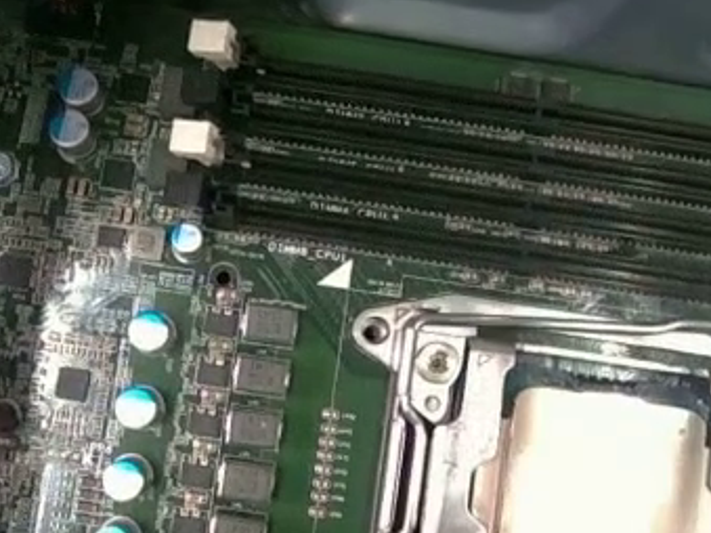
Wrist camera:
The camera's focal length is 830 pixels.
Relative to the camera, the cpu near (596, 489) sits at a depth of 0.167 meters.
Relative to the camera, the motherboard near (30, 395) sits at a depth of 0.165 meters.
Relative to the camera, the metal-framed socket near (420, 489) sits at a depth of 0.166 meters.
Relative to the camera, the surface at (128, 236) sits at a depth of 0.172 meters.
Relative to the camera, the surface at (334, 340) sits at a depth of 0.173 meters.
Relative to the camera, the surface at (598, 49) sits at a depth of 0.182 meters.
